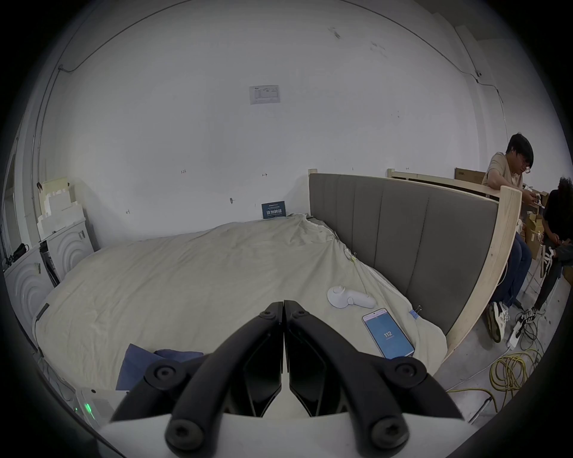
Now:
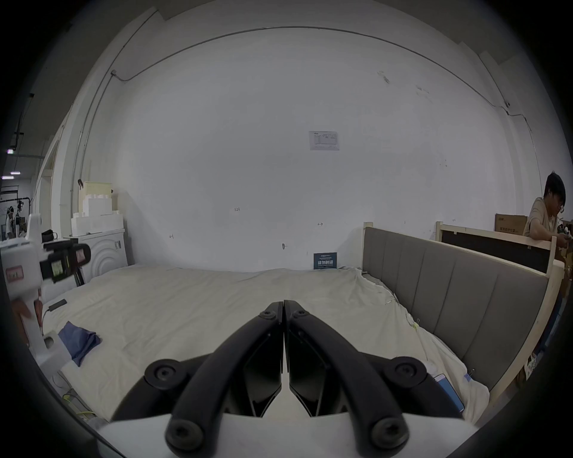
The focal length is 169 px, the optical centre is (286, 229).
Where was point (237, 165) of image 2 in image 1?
[180, 129]
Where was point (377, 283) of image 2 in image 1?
[319, 224]
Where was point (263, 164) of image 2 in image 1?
[204, 123]
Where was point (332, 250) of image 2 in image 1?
[279, 199]
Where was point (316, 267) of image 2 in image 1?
[265, 216]
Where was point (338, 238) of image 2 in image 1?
[284, 187]
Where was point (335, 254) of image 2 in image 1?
[282, 203]
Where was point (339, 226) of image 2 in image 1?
[284, 175]
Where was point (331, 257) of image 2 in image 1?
[279, 206]
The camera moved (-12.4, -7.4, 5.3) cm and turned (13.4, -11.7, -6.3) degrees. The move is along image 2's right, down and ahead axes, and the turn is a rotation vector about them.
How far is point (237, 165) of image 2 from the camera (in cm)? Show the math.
In image 1: (180, 129)
Lens distortion: too large to triangulate
Depth ≈ 119.1 cm
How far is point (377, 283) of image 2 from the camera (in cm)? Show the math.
In image 1: (319, 224)
Lens distortion: too large to triangulate
Depth ≈ 76.6 cm
